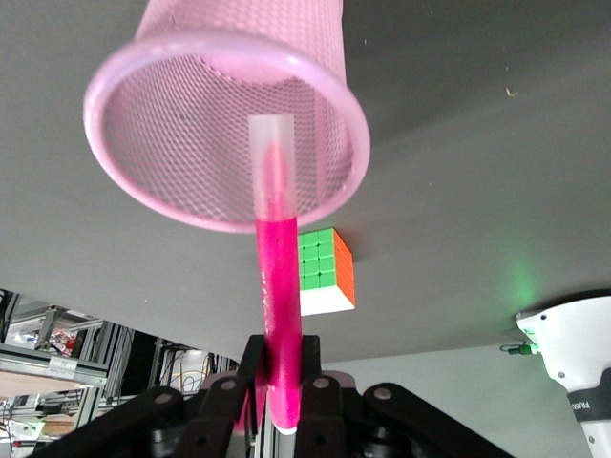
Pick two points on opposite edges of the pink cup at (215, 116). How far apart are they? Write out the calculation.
Actual span ≈ 8.1 cm
Edges: (83, 116), (364, 116)
Span in the image = 364 − 83 = 281 px
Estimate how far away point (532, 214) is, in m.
0.324
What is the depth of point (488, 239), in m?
0.362
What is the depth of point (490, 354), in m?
0.711
